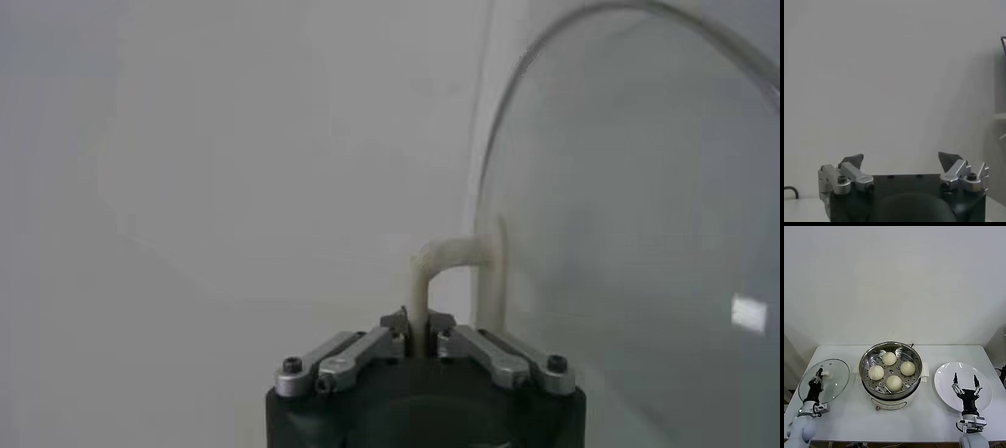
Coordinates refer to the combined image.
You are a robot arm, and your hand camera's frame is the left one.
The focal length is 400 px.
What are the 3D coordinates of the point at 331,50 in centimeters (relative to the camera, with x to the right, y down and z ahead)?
(-6.8, -19.6, 44.7)

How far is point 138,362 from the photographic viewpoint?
50.4cm

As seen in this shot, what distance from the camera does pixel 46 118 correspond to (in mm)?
438

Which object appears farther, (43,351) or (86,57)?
(43,351)

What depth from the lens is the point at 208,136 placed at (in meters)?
0.455

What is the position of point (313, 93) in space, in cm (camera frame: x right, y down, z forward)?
(-8.9, -15.1, 45.5)

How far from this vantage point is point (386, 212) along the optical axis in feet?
1.614

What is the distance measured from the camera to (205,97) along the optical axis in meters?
0.447

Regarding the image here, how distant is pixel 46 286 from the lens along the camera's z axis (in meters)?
0.475

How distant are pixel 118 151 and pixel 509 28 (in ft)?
1.462

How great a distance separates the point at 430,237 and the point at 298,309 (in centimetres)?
19.1

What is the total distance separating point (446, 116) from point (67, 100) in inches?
16.65

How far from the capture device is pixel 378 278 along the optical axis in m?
0.508

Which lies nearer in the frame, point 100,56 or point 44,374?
point 100,56

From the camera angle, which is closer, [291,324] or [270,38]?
[270,38]

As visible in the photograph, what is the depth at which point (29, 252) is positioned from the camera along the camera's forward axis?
466 mm
